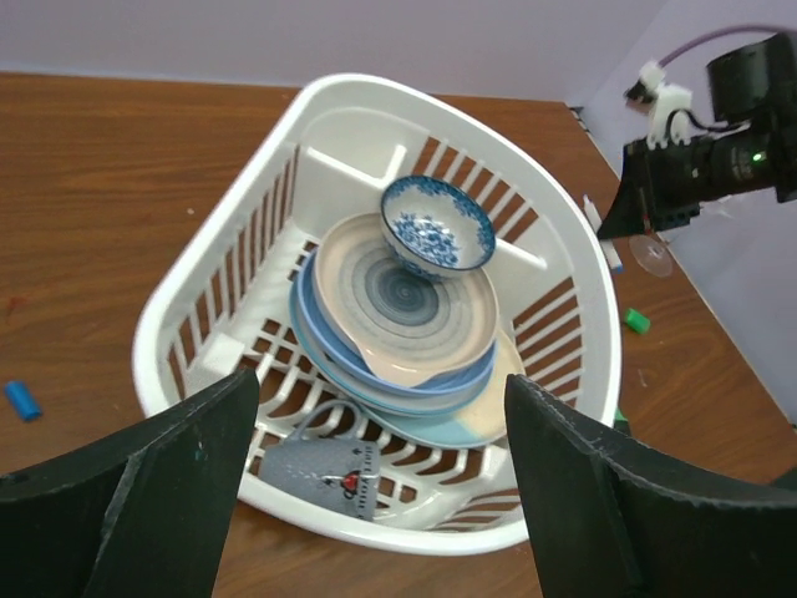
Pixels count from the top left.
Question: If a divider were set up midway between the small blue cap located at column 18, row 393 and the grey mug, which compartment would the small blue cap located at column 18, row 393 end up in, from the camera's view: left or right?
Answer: left

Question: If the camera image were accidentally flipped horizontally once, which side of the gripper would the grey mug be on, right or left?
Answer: right

